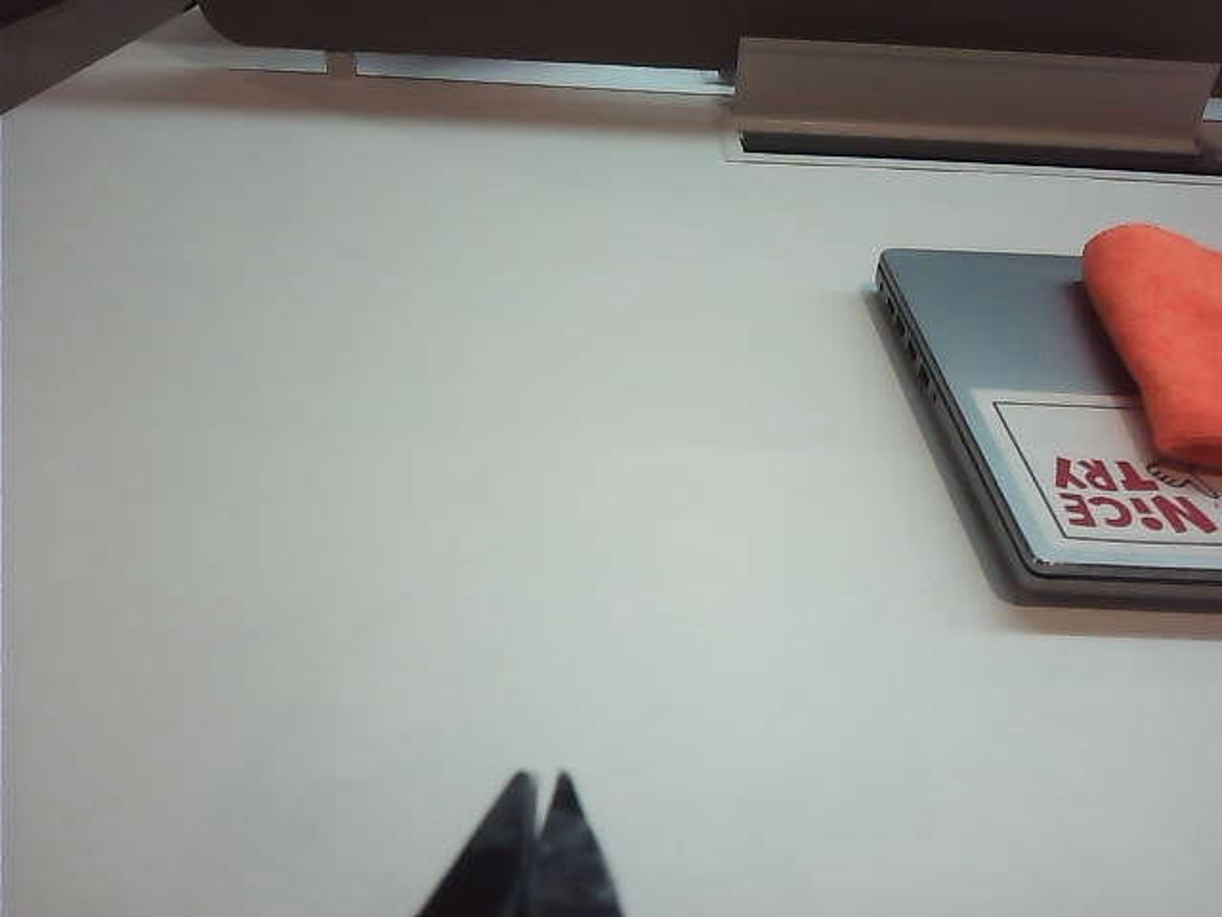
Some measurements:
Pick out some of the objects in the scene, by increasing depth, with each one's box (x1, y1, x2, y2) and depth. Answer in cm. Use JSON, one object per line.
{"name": "gray laptop", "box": [878, 250, 1222, 611], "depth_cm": 33.5}
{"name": "orange cloth", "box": [1083, 224, 1222, 468], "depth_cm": 36.4}

